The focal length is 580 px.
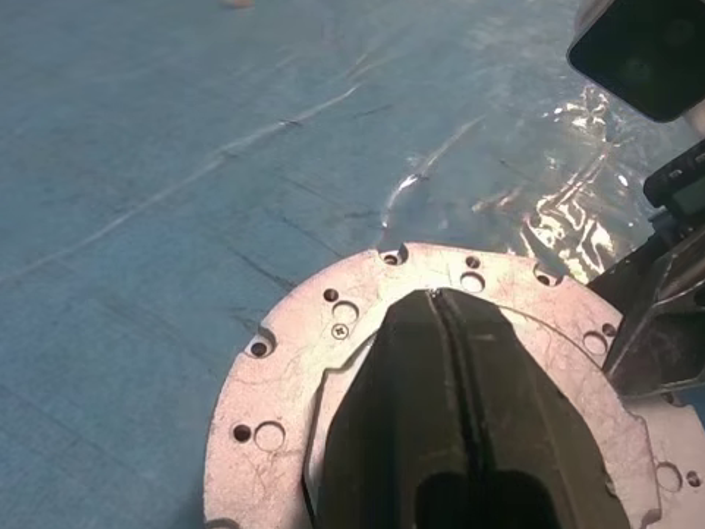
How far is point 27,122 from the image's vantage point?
0.733ft

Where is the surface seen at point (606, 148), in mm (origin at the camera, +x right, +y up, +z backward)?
(117, 53, -262)

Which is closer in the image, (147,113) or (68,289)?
(68,289)

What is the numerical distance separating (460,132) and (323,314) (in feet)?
0.524

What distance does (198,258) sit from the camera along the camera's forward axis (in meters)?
0.182

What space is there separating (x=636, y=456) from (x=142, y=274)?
139mm

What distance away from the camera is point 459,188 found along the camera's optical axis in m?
0.224

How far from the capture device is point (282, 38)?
298 millimetres

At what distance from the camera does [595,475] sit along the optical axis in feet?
0.204

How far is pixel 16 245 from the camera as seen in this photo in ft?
0.582

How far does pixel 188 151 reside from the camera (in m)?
0.221

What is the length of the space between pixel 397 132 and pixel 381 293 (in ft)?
0.453

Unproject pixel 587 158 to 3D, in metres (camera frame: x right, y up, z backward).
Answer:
(0.104, 0.047, -0.253)

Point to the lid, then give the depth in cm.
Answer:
[271, 409], 10.4 cm

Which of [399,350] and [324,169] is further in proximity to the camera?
[324,169]

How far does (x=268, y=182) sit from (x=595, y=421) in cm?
14.4

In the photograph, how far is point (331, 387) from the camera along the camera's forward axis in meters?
0.106
